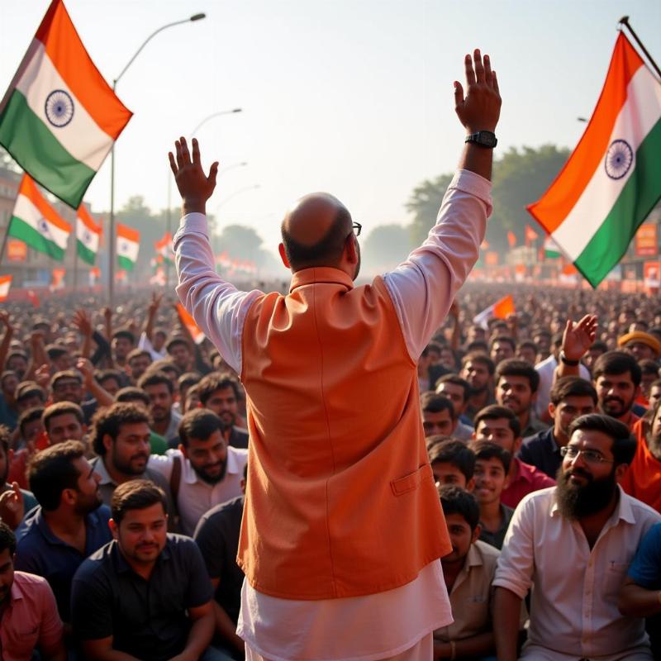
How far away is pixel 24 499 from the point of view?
17.5 ft

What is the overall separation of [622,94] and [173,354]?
6.87m

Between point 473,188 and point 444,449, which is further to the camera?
point 444,449

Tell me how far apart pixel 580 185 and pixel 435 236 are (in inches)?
220

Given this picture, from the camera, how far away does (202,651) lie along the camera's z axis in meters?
4.21

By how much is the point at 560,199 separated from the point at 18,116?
15.3 feet

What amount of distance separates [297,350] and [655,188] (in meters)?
5.39

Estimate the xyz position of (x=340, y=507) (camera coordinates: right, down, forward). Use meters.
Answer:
(0.03, 0.44, 2.08)

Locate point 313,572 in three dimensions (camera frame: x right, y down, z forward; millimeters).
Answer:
(-42, 603, 2105)

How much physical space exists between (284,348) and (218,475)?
3.45 meters

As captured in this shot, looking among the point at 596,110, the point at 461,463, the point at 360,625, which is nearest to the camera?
the point at 360,625

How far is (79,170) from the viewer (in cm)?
707

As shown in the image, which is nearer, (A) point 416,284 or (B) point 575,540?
(A) point 416,284

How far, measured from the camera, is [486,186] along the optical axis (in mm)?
2203

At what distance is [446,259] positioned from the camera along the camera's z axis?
2.15 m

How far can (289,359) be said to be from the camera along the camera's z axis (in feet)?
7.03

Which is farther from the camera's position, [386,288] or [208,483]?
[208,483]

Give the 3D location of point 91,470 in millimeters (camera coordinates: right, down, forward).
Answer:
(-1361, 797, 4805)

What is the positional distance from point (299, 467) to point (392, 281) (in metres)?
0.53

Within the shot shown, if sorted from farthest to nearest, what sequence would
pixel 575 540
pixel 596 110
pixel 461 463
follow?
pixel 596 110, pixel 461 463, pixel 575 540

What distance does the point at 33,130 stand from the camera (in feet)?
22.5

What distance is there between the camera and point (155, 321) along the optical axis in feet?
72.9

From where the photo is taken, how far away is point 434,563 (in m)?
2.24
